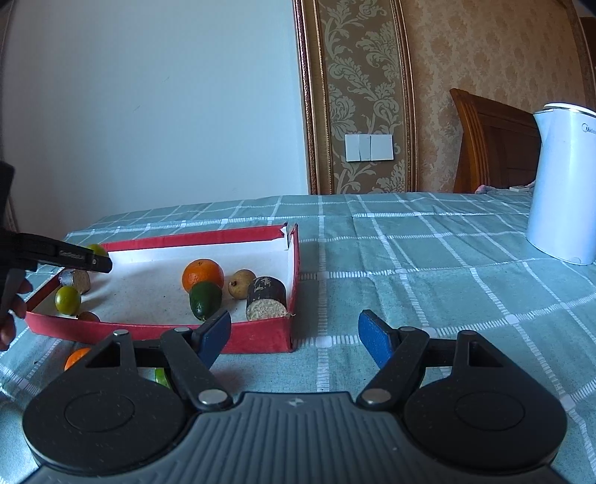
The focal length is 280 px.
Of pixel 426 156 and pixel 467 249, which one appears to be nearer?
pixel 467 249

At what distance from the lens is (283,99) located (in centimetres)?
82.1

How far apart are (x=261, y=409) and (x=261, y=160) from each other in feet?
2.956

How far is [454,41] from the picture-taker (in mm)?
808

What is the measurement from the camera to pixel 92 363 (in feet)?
0.205

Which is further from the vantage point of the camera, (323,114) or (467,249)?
(323,114)

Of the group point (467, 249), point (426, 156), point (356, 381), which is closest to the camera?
point (356, 381)

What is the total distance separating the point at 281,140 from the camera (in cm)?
87.3

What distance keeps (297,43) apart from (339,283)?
0.778 metres

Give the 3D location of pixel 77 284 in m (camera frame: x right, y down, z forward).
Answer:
(-0.275, 0.046, 0.271)

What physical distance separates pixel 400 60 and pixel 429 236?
0.764 meters

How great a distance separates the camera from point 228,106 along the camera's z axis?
799 millimetres

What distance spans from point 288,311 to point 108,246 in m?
0.332

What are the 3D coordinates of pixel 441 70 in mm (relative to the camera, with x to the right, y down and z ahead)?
(599, -726, 850)

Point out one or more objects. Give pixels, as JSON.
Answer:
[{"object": "white kettle", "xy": [563, 182]}]

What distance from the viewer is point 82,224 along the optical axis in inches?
32.77

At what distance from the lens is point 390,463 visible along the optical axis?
0.036 metres

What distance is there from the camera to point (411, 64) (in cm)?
77.3
